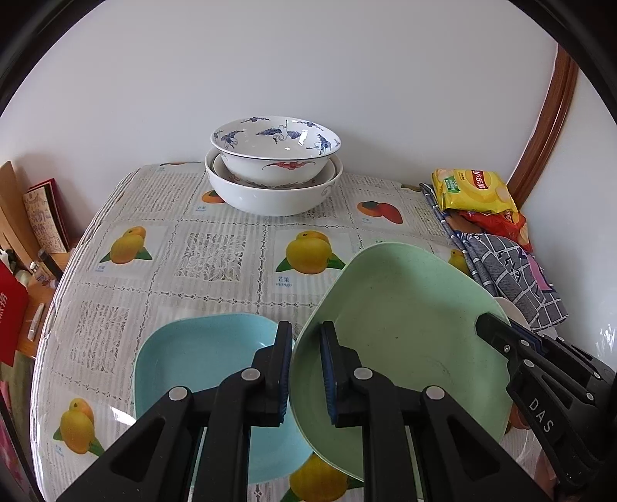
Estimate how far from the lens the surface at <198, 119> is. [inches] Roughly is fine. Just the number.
13
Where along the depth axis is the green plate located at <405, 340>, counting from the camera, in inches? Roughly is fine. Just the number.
6
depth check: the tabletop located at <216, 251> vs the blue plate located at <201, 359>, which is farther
tabletop
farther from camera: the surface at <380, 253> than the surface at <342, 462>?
yep
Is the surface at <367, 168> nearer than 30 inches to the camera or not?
yep
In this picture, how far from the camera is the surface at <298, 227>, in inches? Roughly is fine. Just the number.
12
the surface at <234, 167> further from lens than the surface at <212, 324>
yep
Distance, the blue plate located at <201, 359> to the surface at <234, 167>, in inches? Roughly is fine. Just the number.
9
